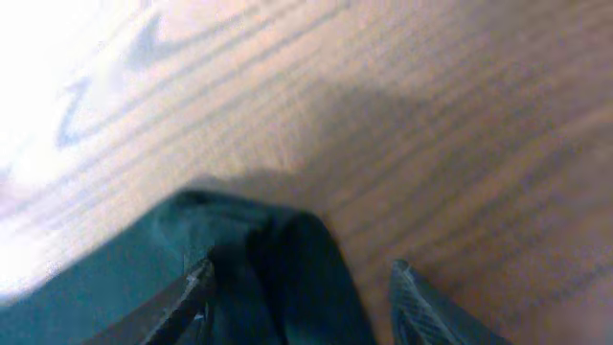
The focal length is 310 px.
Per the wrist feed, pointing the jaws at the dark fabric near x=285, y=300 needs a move down.
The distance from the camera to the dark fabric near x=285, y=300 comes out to 0.111 metres.
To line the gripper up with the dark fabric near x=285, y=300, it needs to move 0.006 metres left.
